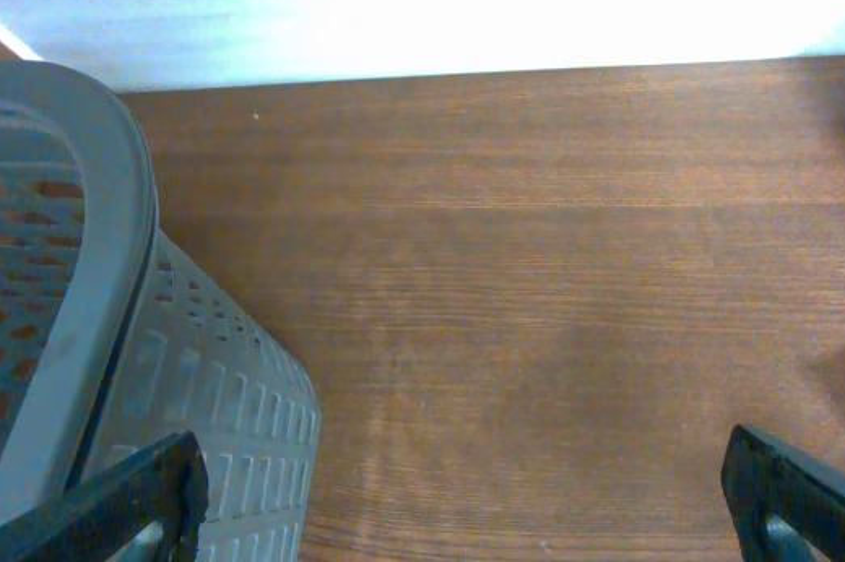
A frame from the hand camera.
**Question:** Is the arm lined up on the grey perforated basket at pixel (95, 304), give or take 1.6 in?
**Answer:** No.

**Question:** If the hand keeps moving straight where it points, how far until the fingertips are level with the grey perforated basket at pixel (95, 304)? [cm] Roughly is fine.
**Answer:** 5 cm.

